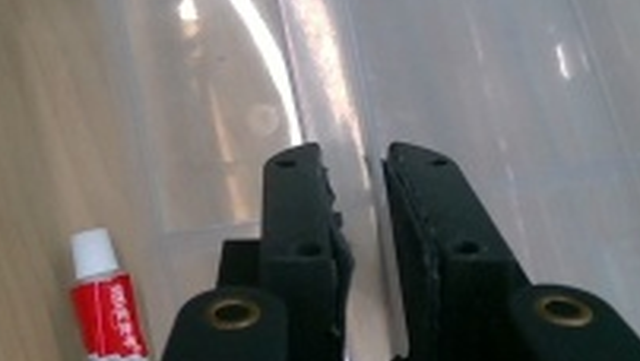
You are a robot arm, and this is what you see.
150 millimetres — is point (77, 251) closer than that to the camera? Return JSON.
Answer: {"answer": false}
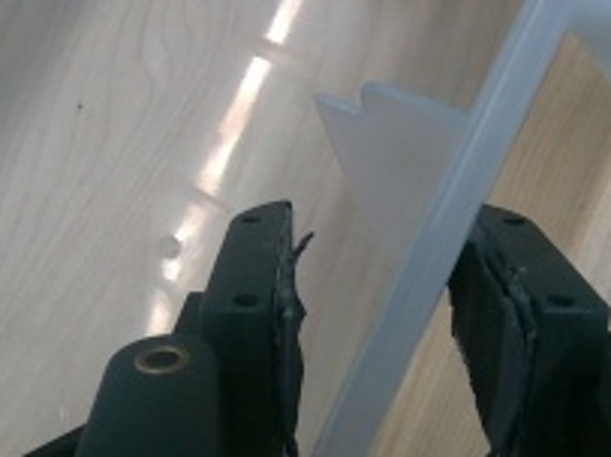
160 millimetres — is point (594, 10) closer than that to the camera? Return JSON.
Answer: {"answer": true}
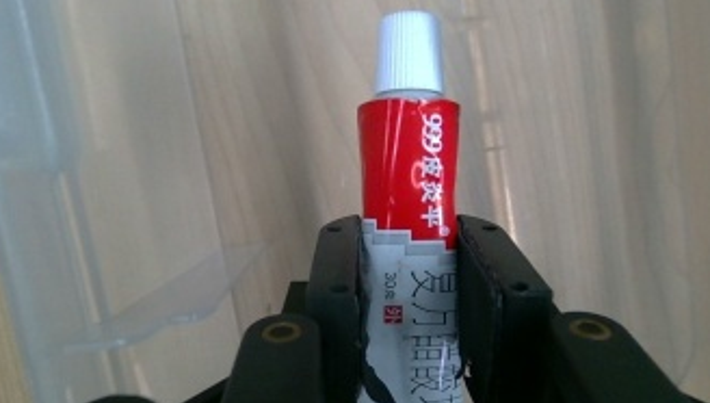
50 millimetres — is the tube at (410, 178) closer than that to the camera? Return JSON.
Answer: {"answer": false}
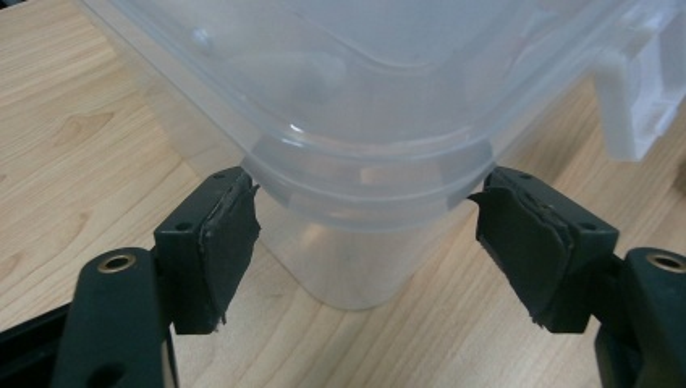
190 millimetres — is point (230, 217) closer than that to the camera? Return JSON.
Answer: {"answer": true}
